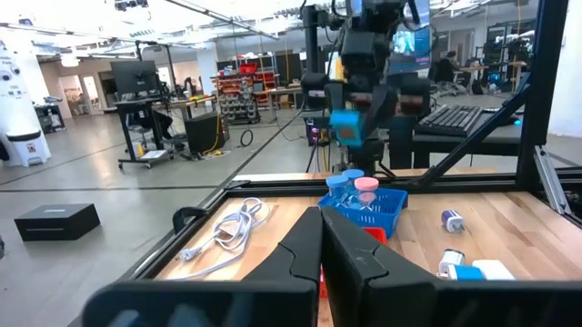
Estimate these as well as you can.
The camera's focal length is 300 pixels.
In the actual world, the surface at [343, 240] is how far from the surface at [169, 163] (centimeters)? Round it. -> Approx. 457 cm.
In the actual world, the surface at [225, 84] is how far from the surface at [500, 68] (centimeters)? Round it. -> Approx. 444 cm.
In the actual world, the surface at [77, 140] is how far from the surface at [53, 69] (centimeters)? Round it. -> Approx. 130 cm.
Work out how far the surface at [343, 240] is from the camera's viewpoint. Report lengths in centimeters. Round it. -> Approx. 8 cm.
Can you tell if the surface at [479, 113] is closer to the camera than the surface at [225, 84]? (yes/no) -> Yes.
